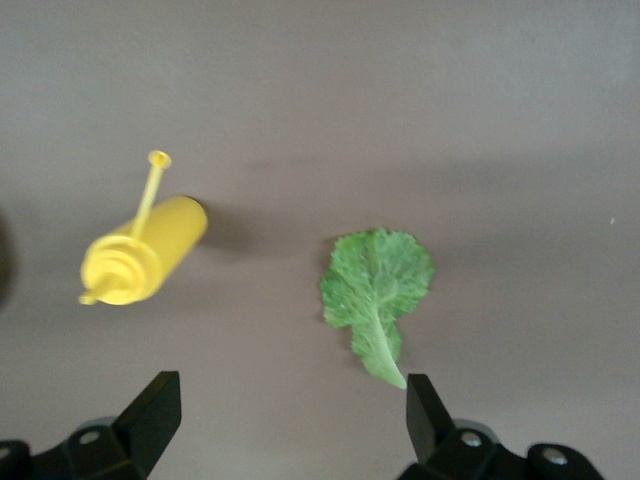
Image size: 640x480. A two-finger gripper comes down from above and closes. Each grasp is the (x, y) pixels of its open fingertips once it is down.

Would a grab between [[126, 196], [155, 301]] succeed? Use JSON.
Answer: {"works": true}

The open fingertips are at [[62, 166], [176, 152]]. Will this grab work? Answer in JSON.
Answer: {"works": false, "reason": "off_balance"}

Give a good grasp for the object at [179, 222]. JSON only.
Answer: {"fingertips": [[65, 270], [192, 254]]}

